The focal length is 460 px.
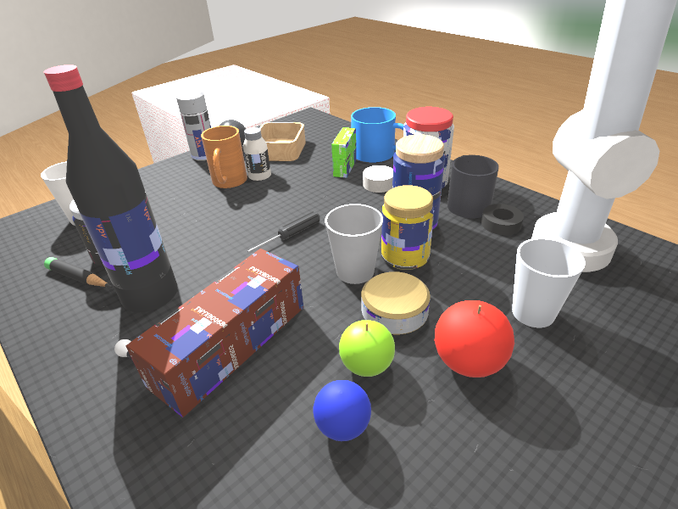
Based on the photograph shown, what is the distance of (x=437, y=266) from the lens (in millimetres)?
660

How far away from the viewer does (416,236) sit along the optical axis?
615 millimetres

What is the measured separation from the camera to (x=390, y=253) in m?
0.645

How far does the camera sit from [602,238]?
25.12 inches

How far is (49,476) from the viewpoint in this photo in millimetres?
913

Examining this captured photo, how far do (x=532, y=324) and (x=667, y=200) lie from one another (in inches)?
93.98

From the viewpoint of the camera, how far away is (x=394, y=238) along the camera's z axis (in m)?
0.624

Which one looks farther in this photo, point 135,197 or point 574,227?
point 574,227

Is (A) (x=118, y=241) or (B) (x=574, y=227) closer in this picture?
(A) (x=118, y=241)

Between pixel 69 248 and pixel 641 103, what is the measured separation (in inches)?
32.07

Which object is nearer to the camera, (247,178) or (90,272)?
(90,272)

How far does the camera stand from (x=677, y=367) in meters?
0.507

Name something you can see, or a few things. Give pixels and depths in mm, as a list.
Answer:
- can (396, 301): 557 mm
- cup (354, 248): 590 mm
- tray (284, 136): 1023 mm
- screwdriver (295, 227): 725 mm

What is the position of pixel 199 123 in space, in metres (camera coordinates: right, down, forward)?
(-0.276, -0.259, 0.912)

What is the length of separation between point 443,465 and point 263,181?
61.3 cm

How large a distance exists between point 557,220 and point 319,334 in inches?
14.52

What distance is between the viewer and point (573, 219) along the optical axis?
24.30 inches

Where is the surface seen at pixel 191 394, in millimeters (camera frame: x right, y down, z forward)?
(-154, 146, 481)
